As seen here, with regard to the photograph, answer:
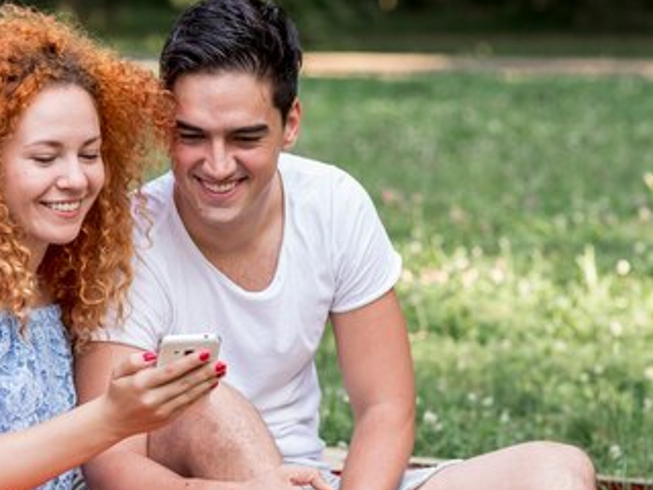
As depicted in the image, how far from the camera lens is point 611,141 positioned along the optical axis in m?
12.3

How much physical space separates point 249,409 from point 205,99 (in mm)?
638

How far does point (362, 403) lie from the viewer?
13.2ft

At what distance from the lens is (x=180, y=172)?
3.78 meters

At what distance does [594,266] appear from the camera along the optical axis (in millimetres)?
7556

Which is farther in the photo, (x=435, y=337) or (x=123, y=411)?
(x=435, y=337)

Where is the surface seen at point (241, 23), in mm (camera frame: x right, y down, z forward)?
(-172, -451, 3673)

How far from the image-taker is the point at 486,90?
16320 millimetres

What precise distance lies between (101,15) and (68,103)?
25.8 meters

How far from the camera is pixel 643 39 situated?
2617cm

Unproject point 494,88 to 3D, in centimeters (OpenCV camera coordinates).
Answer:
(153, -142, 1649)

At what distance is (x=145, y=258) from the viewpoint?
3834 millimetres

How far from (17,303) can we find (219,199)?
22.5 inches

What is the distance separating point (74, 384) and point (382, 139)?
8902mm

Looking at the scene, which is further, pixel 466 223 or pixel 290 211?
pixel 466 223

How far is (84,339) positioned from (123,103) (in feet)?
1.64

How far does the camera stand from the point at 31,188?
3433 mm

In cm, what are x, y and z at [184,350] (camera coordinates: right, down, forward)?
(-24, 18, 309)

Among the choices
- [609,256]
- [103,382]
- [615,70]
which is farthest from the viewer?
[615,70]

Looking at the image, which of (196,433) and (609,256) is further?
(609,256)

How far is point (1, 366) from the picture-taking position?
339cm

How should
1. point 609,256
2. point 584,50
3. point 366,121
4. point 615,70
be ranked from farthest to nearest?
1. point 584,50
2. point 615,70
3. point 366,121
4. point 609,256

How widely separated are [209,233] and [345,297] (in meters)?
0.35
